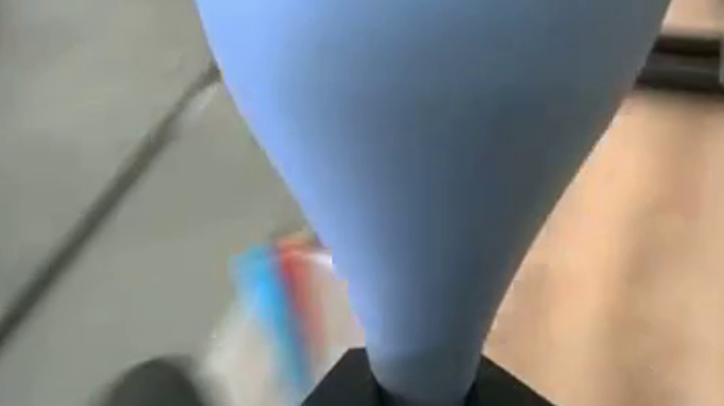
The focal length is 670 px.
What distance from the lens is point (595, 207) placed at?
53.5cm

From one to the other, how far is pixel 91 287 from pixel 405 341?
1775 mm

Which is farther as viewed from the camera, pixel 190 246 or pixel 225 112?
pixel 225 112

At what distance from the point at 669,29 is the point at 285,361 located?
19.78 inches

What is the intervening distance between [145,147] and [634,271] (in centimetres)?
183.3

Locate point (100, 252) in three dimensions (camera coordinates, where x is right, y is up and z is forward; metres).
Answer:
(-0.708, -0.135, 1.786)

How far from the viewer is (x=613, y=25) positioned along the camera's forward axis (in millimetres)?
77

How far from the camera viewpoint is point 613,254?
1.637 feet

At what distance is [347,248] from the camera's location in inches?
3.38

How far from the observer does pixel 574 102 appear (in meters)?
0.078

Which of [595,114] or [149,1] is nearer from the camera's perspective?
[595,114]

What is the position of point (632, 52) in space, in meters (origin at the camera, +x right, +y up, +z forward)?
(0.032, 0.018, 0.082)

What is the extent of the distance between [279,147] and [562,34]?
0.036m

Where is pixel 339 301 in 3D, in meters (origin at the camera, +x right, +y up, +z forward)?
(-0.015, -0.065, 0.434)

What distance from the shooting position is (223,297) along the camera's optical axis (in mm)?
1608

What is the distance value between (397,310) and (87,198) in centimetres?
203.7

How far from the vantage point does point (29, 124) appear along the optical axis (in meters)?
2.260

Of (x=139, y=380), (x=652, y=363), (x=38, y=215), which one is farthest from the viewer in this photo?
(x=38, y=215)

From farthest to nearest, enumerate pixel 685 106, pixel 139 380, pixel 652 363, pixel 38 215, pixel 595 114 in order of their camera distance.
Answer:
1. pixel 38 215
2. pixel 685 106
3. pixel 652 363
4. pixel 139 380
5. pixel 595 114

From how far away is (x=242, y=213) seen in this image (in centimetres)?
181.4

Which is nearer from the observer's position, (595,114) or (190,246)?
(595,114)

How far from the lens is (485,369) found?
0.309 ft
